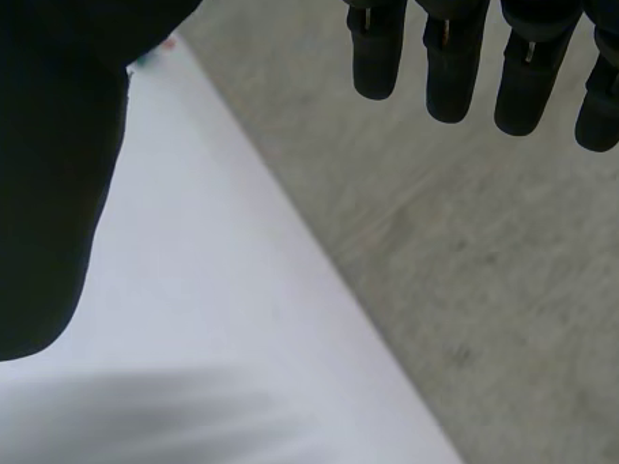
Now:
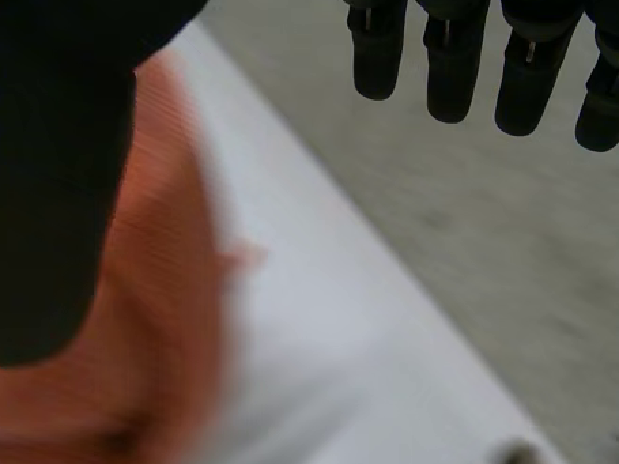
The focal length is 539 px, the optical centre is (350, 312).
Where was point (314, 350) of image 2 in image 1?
out of view
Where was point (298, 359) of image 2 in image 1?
out of view
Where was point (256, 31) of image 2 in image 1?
[292, 148]
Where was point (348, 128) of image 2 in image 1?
[371, 248]
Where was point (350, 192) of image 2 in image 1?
[365, 311]
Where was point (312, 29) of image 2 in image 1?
[347, 152]
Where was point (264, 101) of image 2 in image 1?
[291, 212]
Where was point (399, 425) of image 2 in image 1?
out of view
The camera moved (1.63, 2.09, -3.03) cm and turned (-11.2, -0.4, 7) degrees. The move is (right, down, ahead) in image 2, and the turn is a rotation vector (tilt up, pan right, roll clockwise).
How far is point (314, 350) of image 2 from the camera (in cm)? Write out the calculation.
Same point in image 1: out of view, so can't triangulate
Depth ≈ 37.5 cm
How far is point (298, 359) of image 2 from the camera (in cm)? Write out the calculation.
Same point in image 1: out of view, so can't triangulate
Depth ≈ 35.2 cm
